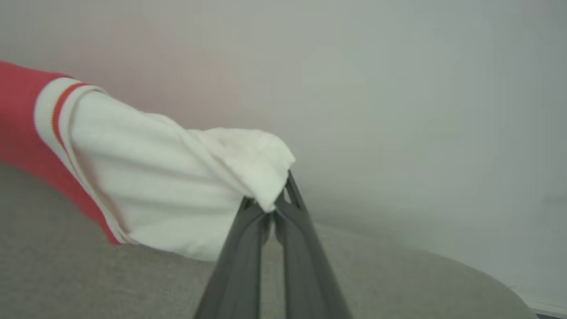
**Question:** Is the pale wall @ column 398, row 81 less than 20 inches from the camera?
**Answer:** Yep

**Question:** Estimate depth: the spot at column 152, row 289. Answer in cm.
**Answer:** 17.4 centimetres

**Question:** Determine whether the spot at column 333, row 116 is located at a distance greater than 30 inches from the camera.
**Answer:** Nope

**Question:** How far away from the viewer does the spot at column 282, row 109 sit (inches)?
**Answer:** 12.8 inches

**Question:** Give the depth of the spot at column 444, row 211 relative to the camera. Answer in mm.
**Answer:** 423 millimetres

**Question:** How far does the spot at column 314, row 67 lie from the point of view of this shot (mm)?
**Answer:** 286 millimetres

